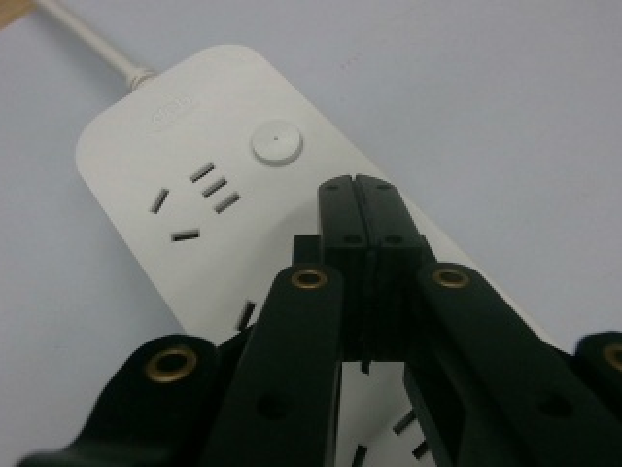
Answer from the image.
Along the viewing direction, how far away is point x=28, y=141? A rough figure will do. About 169 mm
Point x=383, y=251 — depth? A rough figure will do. About 80 mm
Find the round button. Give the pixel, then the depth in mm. x=276, y=143, 122 mm
